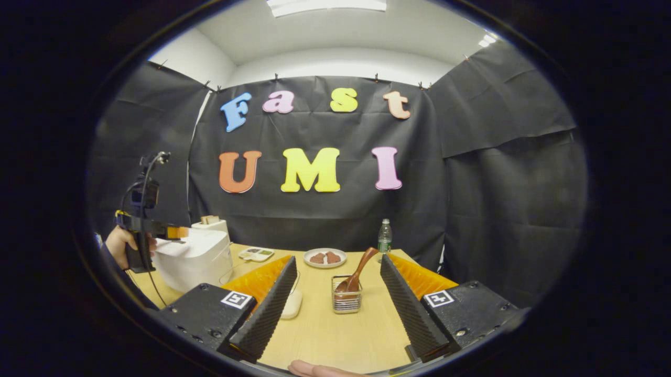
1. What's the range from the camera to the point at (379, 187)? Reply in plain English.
I'd say 961 mm.
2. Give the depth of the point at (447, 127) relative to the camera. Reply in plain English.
874 mm or so.
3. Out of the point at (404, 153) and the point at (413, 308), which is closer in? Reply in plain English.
The point at (413, 308), it seems.
